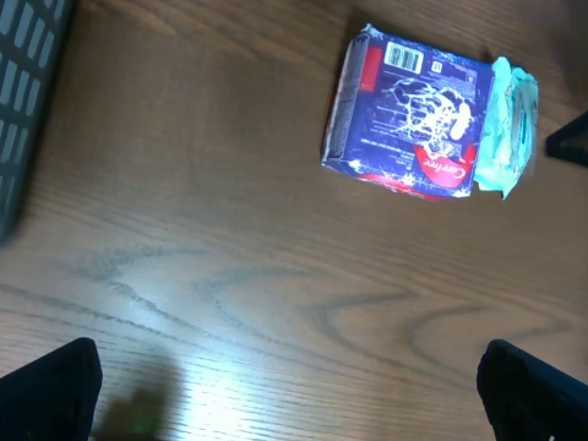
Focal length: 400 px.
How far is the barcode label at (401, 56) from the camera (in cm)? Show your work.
Actual size: about 3.1 cm
Opposite edges: (386, 52), (421, 63)
Size in the image = sqrt((421 - 386)^2 + (63 - 52)^2) = 37 px
Depth = focal length * actual size / size in the image = 400 * 3.1 / 37 = 33.5 cm
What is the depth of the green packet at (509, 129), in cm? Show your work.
Actual size: about 11.7 cm
Opposite edges: (499, 190), (520, 68)
Size in the image = sqrt((520 - 499)^2 + (190 - 68)^2) = 124 px
Depth = focal length * actual size / size in the image = 400 * 11.7 / 124 = 37.7 cm
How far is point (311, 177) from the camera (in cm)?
38.0
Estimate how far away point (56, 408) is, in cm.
8.2
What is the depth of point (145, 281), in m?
0.359
